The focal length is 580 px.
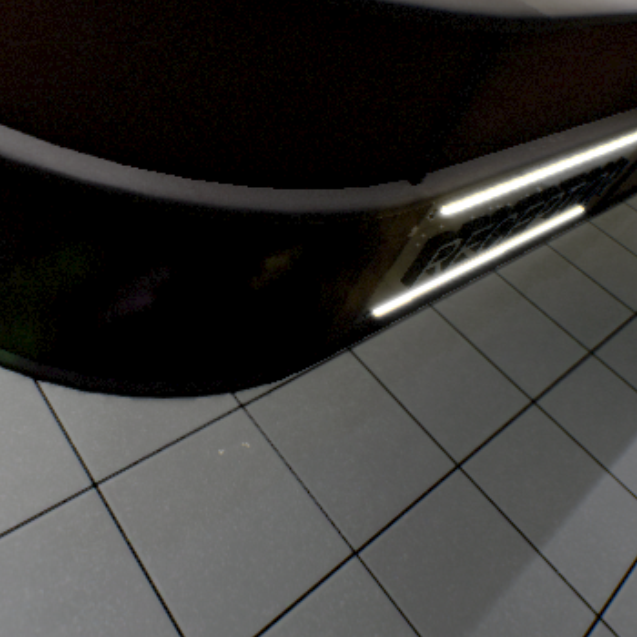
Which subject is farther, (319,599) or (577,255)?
(577,255)

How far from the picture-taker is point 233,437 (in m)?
1.70

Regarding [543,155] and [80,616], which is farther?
[543,155]

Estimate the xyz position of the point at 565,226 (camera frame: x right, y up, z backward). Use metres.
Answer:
(1.22, 0.49, -3.22)

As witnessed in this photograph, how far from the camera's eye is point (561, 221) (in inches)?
118

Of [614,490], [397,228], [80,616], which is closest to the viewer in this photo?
[80,616]

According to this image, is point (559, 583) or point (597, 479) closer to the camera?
point (559, 583)

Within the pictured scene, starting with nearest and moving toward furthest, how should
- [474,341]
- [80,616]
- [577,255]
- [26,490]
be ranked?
[80,616] < [26,490] < [474,341] < [577,255]

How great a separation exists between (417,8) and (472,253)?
153cm

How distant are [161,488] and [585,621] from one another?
1.20 metres

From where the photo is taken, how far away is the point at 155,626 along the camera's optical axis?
1311 mm

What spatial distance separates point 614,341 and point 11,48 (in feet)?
8.56

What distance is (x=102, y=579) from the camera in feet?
4.33

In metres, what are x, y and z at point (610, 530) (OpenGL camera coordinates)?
(0.87, -0.64, -2.04)

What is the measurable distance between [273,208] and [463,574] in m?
1.16

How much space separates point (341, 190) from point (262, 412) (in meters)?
0.79

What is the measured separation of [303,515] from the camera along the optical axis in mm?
1634

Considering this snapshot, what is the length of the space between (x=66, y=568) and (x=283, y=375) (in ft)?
2.73

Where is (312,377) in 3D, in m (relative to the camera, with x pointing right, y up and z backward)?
(-0.04, -0.19, -1.96)

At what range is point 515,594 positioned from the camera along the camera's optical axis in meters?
1.75

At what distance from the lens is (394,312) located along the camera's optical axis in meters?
2.27

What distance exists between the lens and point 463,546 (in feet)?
5.85

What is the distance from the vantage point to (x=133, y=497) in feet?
4.81
